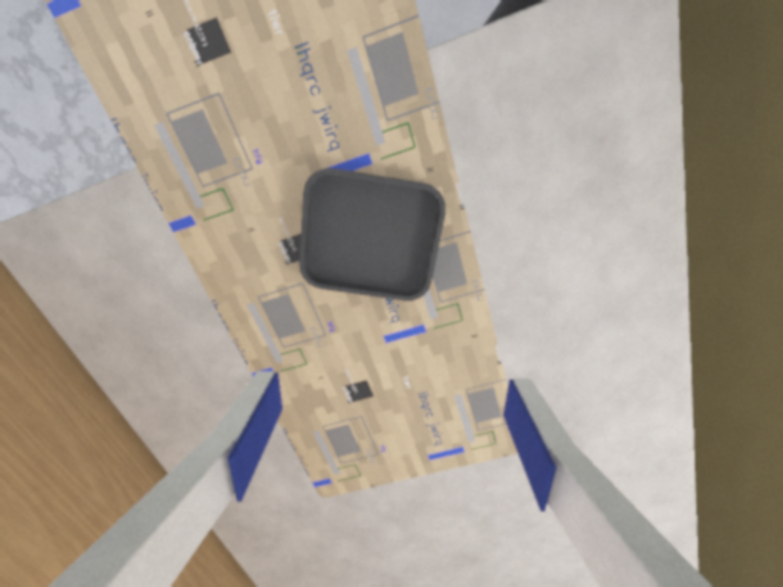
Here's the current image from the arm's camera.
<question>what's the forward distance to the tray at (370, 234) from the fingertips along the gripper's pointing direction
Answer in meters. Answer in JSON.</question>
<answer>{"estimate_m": 0.294}</answer>
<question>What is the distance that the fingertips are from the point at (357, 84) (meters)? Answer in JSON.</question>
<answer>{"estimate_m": 0.333}</answer>
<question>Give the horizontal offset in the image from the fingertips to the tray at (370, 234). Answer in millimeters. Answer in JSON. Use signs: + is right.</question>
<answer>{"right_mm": -30}</answer>
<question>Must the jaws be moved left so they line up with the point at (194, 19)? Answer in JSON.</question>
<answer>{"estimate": true}</answer>
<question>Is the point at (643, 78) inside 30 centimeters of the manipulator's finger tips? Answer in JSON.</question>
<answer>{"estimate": false}</answer>
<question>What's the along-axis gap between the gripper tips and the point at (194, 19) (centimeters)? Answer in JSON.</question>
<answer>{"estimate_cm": 29.7}</answer>
